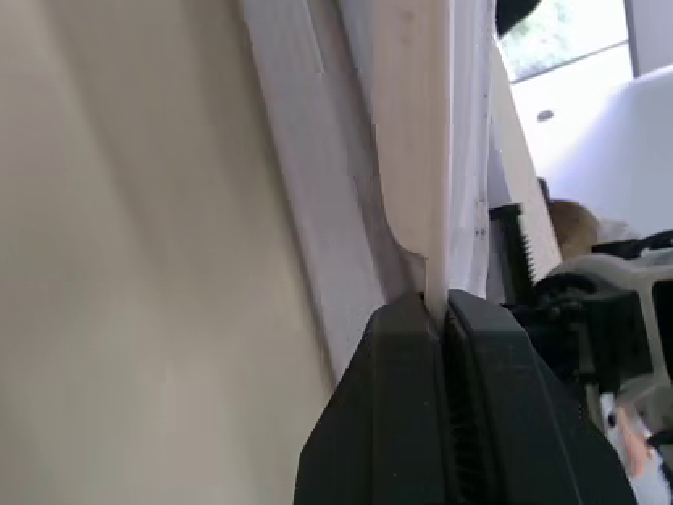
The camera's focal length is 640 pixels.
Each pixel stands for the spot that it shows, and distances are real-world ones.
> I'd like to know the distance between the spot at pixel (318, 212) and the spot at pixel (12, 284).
4.1 inches
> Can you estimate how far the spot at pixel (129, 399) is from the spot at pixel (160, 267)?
1.3 inches
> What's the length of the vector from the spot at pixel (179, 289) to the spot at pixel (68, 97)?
1.9 inches
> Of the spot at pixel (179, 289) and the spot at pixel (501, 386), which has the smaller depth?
The spot at pixel (501, 386)
